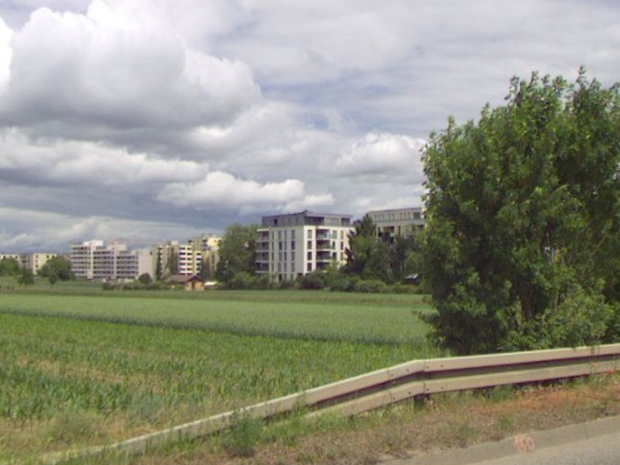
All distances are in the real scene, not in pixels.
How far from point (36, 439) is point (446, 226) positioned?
6.81 m

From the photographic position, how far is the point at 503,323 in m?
10.5

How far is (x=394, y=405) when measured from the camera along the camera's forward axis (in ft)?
27.2

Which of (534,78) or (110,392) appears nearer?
(534,78)

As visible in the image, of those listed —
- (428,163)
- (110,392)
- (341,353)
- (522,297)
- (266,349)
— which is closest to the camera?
(522,297)

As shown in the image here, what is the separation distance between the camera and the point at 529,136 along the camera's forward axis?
10.4 meters

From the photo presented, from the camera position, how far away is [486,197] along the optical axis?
10543 mm

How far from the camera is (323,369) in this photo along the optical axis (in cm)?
2553

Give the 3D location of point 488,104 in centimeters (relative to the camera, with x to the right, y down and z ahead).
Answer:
(212, -148, 1160)

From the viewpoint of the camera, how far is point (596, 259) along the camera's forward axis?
507 inches

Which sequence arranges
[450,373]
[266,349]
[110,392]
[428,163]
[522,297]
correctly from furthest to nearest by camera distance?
1. [266,349]
2. [110,392]
3. [428,163]
4. [522,297]
5. [450,373]

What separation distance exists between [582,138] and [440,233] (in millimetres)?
1875

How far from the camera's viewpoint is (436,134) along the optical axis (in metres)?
11.8

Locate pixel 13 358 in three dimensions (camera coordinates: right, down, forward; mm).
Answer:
(-8553, 3506, 25957)

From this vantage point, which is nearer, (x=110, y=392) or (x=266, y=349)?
(x=110, y=392)

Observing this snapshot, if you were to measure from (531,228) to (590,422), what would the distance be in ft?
9.07

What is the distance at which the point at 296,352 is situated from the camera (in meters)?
29.0

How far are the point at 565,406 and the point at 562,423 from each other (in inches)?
20.8

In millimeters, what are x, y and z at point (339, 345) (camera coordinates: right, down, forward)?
(1011, 3886, 33147)

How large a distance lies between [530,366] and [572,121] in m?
2.58

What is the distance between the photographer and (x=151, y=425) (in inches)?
581

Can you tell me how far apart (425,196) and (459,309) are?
134cm

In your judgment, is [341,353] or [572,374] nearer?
[572,374]
